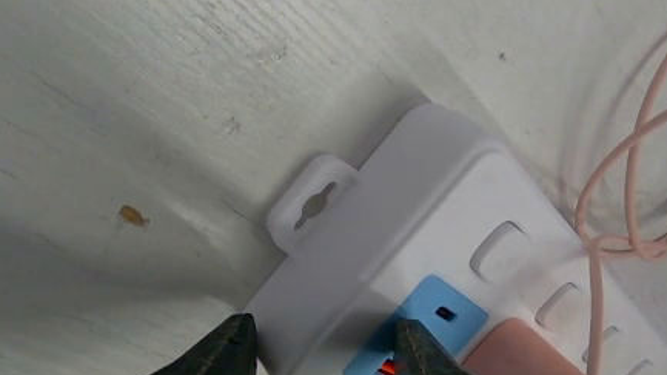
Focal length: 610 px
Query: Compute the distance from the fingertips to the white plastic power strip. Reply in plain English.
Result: About 1.7 inches.
